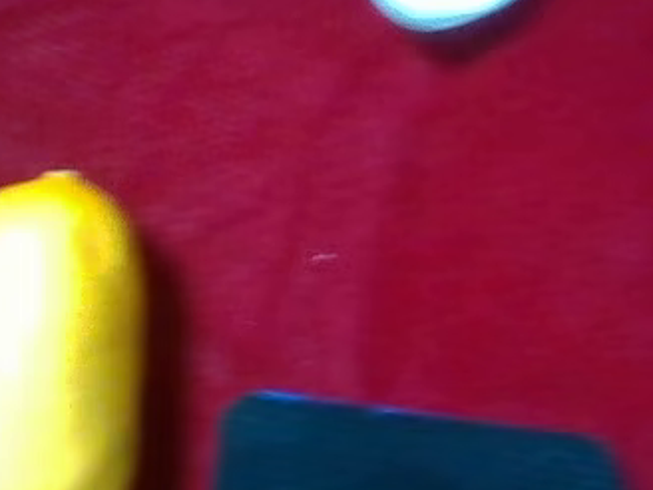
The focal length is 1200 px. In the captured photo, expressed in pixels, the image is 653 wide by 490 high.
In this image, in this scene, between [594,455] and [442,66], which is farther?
[442,66]

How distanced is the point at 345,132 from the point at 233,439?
0.097m

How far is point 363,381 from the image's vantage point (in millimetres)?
357

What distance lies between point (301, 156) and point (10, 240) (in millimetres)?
92

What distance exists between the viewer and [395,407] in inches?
14.00

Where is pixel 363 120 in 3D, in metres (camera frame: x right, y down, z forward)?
(0.011, -0.037, 0.361)

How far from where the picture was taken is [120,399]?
0.323 metres

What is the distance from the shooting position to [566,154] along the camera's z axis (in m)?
0.358

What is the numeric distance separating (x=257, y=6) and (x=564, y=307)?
12.9 centimetres

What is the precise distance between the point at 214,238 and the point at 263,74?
51 mm

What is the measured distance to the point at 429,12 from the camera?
343 millimetres

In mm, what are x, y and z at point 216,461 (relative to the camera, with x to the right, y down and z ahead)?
(-33, 64, 356)

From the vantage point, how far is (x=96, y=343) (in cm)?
31.4

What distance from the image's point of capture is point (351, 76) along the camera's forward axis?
0.362m

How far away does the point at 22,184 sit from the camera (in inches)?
14.34

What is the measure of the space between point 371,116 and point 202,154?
5.2cm

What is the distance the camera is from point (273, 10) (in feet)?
1.193

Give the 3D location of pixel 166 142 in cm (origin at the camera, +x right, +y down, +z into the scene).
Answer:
(-4.8, -3.1, 36.3)

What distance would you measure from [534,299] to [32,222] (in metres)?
0.146

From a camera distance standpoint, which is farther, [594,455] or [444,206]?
[444,206]

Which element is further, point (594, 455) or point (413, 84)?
point (413, 84)
